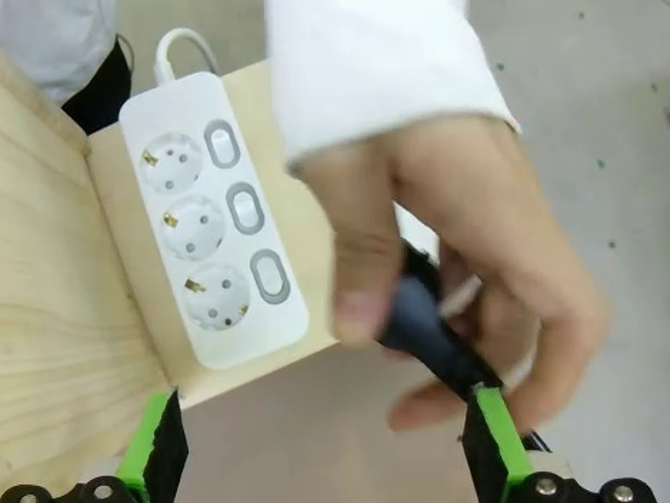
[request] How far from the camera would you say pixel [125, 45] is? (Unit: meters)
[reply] 1.37 m.
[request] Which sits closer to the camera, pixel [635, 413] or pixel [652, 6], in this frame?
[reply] Pixel [635, 413].
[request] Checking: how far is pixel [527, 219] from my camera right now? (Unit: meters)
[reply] 0.14 m.
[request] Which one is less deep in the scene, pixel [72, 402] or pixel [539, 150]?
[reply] Pixel [72, 402].
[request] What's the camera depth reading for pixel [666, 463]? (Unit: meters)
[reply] 1.30 m.
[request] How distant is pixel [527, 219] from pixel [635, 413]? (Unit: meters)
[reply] 1.53 m.
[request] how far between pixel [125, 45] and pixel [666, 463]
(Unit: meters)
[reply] 2.11 m.
